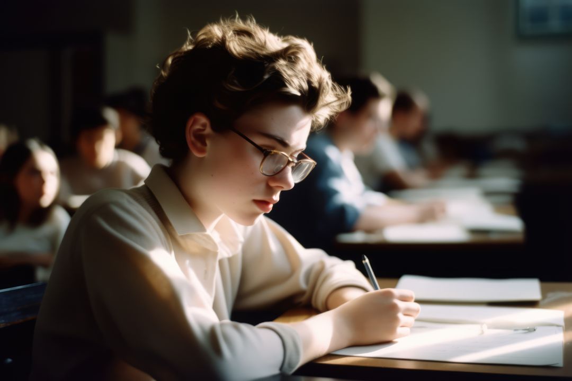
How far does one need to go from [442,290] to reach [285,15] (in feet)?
22.9

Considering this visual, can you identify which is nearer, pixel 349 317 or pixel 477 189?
pixel 349 317

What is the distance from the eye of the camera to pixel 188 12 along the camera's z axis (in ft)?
27.0

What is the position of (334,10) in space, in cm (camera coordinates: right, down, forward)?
(61, -226, 779)

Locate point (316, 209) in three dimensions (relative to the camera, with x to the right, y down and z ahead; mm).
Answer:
(114, 72, 2326)

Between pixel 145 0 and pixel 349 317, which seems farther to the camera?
pixel 145 0

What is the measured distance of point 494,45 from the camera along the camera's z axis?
704 cm

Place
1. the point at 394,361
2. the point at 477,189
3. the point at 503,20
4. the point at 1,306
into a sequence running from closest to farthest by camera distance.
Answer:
the point at 394,361
the point at 1,306
the point at 477,189
the point at 503,20

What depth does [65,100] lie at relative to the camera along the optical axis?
7746mm

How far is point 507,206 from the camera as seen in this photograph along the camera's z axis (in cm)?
311

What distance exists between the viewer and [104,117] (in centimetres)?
310

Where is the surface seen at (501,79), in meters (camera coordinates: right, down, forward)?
(2.45, -1.26, 7.07)

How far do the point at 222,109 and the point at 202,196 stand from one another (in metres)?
0.16

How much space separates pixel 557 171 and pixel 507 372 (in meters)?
5.22

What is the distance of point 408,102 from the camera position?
5008mm

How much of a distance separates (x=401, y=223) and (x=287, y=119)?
1595mm

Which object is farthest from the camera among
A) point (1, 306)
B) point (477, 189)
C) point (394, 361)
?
point (477, 189)

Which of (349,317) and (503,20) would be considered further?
(503,20)

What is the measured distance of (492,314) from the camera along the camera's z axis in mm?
1199

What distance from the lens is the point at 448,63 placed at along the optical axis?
713 cm

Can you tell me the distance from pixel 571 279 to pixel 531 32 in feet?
15.7

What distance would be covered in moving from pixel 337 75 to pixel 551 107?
4.96m

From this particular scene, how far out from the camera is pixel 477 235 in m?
2.23
